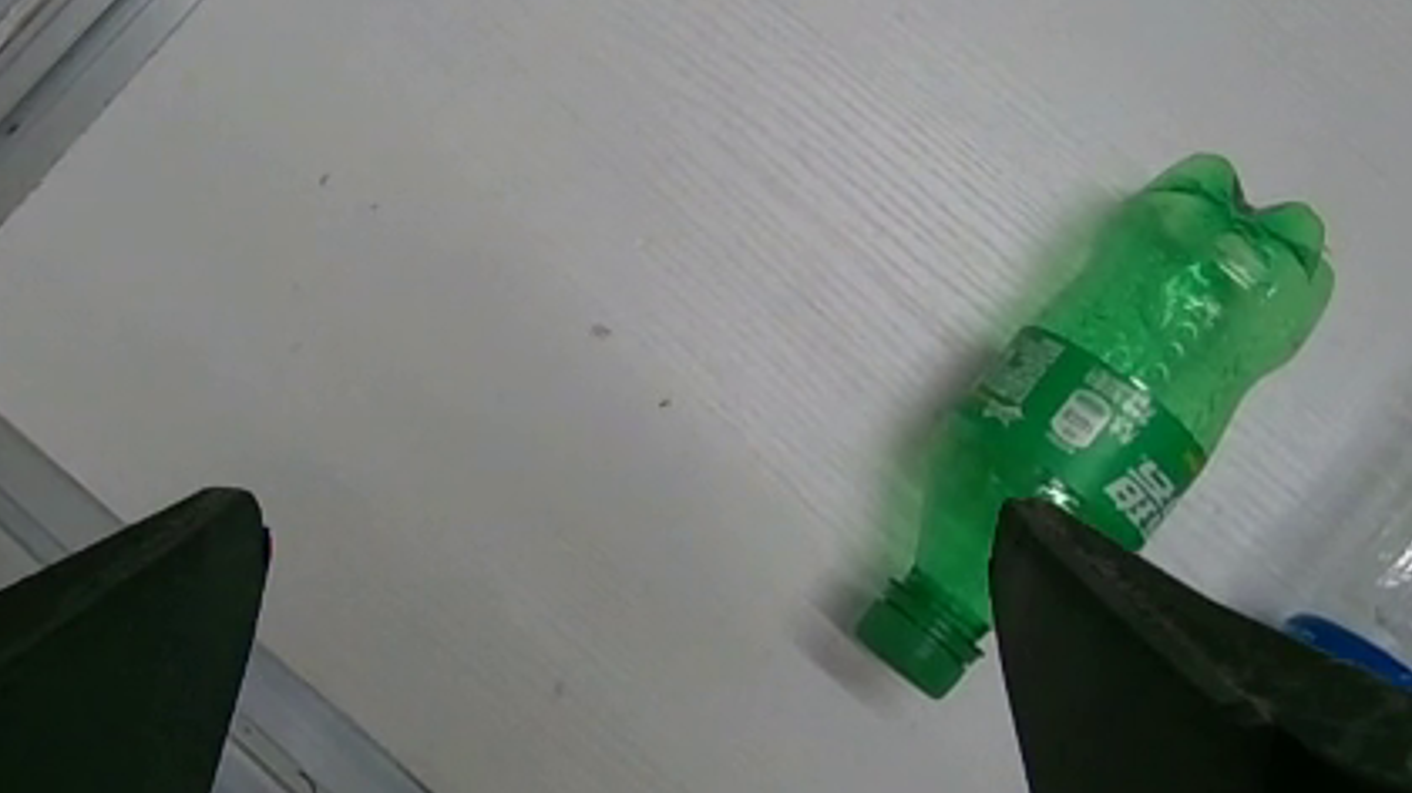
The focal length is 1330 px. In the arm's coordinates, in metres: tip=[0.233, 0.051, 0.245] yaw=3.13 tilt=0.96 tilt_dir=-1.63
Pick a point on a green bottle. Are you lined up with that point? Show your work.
Green bottle: pixel (1107, 404)
Spot straight below the gripper: (605, 494)
Gap right in the image ~ 0.125 m
Gap up in the image ~ 0.022 m
Image right, in the arm's axes = (cos(yaw), sin(yaw)) = (cos(3.13), sin(3.13)) = (-1.000, 0.012)
Image up, in the arm's axes = (-sin(yaw), cos(yaw)) = (-0.012, -1.000)
Move = gap right * image right + gap up * image up = 0.125 * (-1.000, 0.012) + 0.022 * (-0.012, -1.000) = (-0.125, -0.020) m
Goal = tip + move = (0.233, 0.051) + (-0.125, -0.020) = (0.108, 0.031) m
Length of the move = sqrt((-0.125)**2 + (-0.020)**2) = 0.127 m
Lined up (within 0.02 m)? 0.127 >= 0.02, so no
